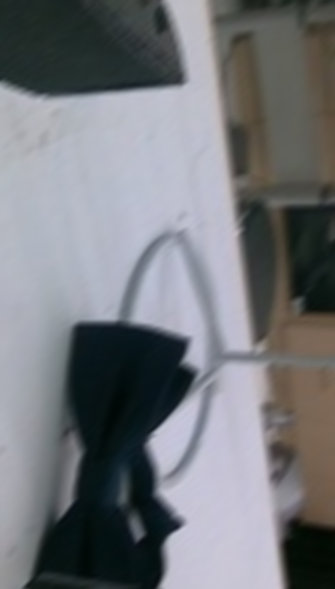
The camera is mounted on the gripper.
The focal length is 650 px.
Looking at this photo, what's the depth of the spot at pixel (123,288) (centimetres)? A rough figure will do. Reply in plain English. Roughly 31 cm from the viewpoint.
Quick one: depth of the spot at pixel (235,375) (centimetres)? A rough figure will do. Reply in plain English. Somewhere near 48 cm.
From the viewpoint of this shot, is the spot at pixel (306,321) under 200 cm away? No.
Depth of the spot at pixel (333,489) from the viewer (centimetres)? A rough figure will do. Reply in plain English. The spot at pixel (333,489) sits about 344 cm away.
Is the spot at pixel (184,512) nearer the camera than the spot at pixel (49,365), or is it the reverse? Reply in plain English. The spot at pixel (49,365) sits closer.
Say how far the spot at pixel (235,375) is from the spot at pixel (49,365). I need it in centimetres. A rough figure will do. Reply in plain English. It's about 25 cm.
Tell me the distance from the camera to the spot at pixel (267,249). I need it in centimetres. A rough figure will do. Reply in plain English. Looks like 147 cm.
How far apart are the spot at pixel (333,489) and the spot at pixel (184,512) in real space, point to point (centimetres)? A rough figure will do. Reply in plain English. That's roughly 329 cm.
